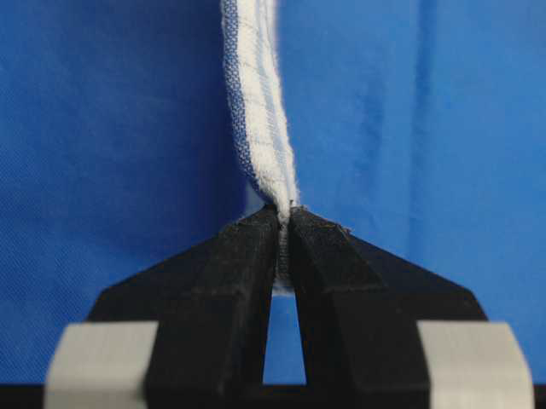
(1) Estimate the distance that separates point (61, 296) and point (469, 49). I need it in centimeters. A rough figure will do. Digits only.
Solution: 29
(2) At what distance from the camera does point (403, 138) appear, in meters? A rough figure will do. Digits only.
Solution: 0.33
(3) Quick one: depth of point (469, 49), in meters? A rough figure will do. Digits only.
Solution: 0.35
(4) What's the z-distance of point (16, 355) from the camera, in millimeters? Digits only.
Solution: 276
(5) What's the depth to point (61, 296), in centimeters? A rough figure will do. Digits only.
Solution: 29
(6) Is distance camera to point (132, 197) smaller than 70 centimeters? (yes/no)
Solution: Yes
